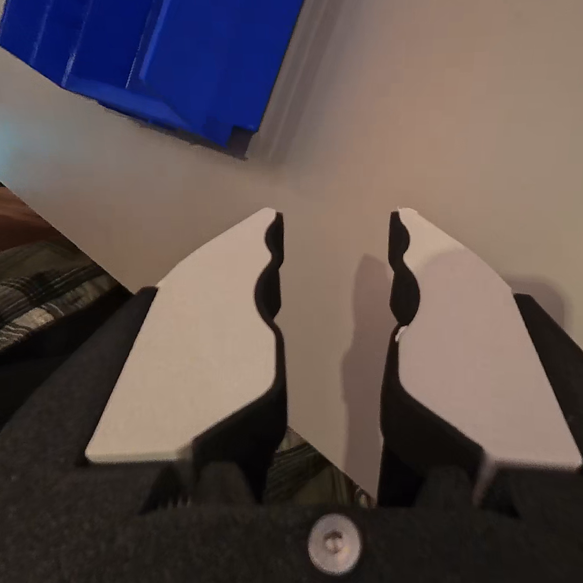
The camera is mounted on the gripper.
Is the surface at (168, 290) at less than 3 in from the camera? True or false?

False

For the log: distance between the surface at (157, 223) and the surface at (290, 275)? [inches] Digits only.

6.0

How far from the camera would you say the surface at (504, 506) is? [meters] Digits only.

0.062

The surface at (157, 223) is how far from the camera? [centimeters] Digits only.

37.8

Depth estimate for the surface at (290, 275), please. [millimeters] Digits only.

288

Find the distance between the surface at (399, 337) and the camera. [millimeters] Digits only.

81

